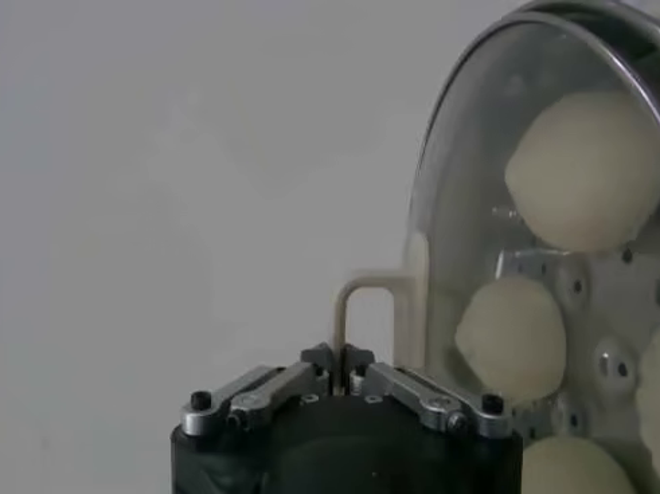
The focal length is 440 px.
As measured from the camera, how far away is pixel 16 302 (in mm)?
530

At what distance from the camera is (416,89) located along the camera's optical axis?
1.826ft

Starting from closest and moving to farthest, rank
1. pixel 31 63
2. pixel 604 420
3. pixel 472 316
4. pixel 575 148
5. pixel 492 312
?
pixel 575 148 → pixel 604 420 → pixel 492 312 → pixel 472 316 → pixel 31 63

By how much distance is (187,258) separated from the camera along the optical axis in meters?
0.537

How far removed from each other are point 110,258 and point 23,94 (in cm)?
22.8

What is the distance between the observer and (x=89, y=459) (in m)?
0.541

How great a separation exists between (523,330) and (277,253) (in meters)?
0.353

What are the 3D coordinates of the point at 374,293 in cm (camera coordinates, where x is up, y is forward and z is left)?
(-5.8, 56.0, -5.5)

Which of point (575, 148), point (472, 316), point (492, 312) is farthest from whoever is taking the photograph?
point (472, 316)

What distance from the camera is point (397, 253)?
56.2 centimetres

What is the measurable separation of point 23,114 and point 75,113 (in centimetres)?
6.5

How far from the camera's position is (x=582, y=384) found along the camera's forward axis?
9.08 inches

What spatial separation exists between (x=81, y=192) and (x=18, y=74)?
163mm

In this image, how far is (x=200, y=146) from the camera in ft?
1.756

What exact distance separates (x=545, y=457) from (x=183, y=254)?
443 mm

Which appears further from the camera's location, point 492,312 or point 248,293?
point 248,293

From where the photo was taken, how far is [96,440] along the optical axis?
1.773 feet

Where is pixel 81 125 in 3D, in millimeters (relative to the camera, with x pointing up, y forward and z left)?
(149, 528, 307)

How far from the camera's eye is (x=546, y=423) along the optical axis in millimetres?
257

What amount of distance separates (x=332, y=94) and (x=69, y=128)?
0.327m

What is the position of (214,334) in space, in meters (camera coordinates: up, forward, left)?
(-0.109, 0.543, 0.144)

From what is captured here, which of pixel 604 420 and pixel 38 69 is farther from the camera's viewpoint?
pixel 38 69
